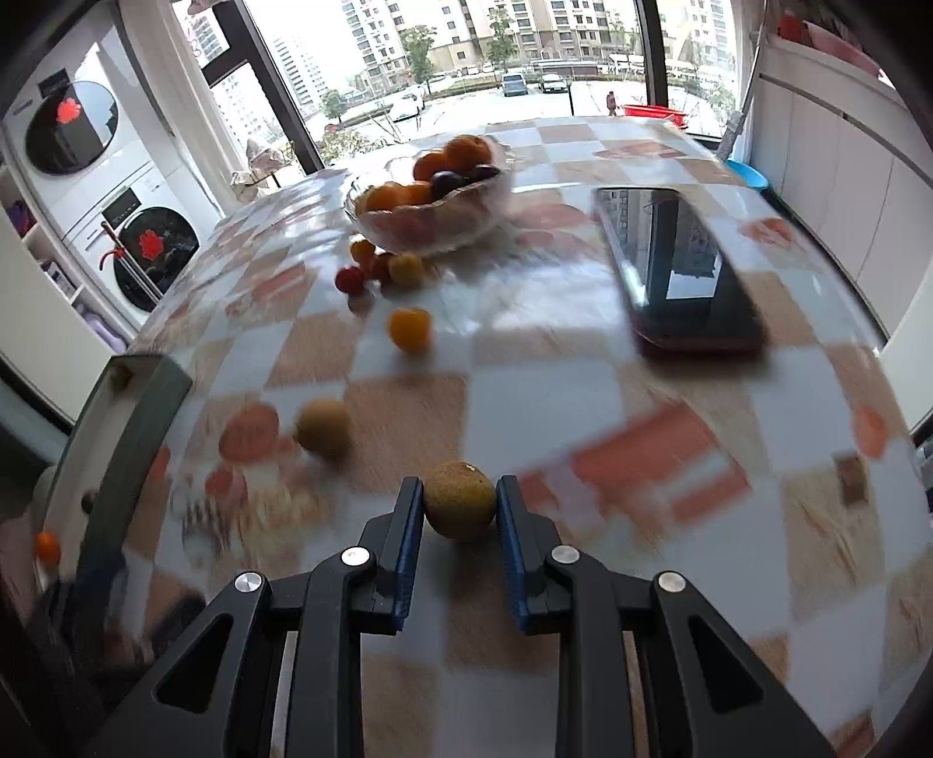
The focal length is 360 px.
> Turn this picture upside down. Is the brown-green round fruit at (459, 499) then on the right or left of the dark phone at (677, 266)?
right
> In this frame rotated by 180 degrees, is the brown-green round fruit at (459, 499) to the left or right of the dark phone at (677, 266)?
right
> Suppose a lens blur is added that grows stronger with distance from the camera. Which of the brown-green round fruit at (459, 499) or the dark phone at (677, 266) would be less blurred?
the brown-green round fruit
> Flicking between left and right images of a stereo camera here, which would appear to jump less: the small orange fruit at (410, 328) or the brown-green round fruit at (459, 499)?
the small orange fruit
